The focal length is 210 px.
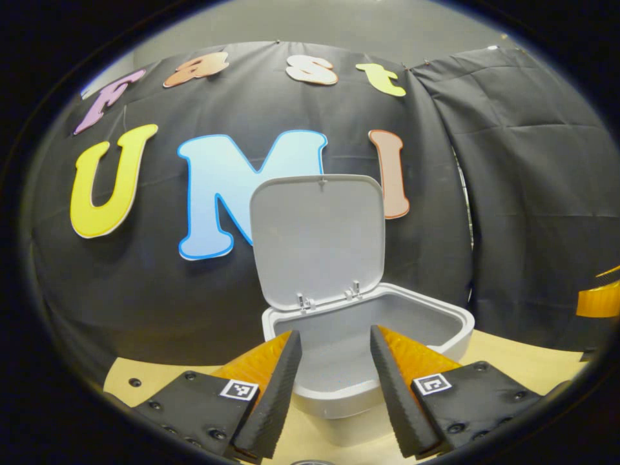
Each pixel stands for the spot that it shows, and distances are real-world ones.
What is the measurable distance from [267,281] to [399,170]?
0.566 metres

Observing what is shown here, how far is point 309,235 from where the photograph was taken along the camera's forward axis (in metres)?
0.288

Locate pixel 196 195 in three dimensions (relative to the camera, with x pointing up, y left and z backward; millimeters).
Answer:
(97, 263, -420)

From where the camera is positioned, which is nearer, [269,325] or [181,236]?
[269,325]

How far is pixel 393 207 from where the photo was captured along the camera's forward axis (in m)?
0.577

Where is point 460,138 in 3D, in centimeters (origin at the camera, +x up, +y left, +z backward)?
(39.7, -53.3, -52.6)

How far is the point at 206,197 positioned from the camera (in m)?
0.426

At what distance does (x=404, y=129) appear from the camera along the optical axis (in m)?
0.641

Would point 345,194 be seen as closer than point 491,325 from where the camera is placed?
Yes

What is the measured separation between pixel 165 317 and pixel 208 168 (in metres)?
0.419

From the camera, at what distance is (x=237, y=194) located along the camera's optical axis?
1.466 ft

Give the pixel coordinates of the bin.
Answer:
(362, 335)

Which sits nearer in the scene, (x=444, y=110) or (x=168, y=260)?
(x=168, y=260)

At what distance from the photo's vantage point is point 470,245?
56.9 centimetres

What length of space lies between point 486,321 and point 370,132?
85.2 cm

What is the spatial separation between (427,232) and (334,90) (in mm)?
673

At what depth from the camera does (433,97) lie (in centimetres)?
58.2

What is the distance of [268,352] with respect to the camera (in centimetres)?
10.2
